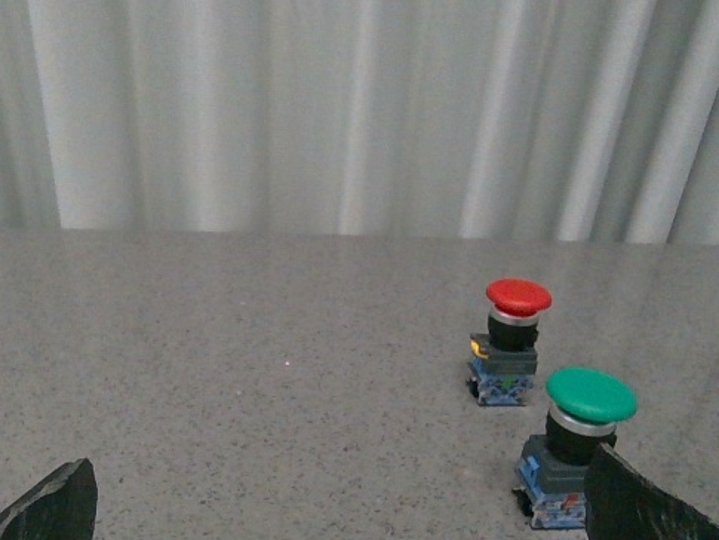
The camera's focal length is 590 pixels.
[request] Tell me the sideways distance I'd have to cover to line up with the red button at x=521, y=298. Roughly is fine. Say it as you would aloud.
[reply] right fourteen centimetres
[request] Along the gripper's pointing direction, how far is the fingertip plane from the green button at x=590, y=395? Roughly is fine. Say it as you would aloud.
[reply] fourteen centimetres
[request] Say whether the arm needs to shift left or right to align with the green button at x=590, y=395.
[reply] right
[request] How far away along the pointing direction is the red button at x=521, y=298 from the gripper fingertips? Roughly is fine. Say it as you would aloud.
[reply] twenty-four centimetres
